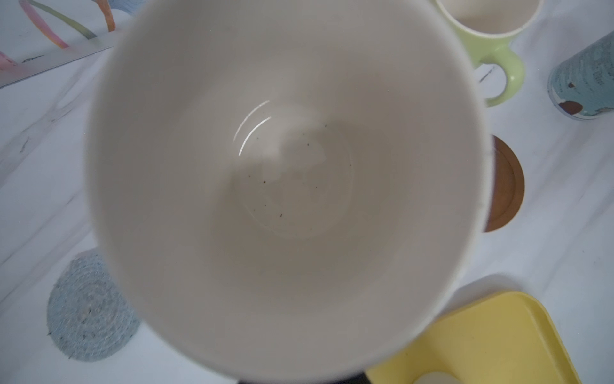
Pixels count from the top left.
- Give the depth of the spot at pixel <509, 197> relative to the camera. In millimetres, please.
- 237 mm.
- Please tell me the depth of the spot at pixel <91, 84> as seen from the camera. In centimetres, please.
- 27.7 cm.
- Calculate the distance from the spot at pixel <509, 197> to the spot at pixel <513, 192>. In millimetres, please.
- 7 mm.
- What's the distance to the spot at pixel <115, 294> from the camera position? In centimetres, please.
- 23.6 cm.
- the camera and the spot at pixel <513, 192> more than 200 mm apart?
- Yes.
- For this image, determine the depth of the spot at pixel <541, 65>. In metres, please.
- 0.267 m.
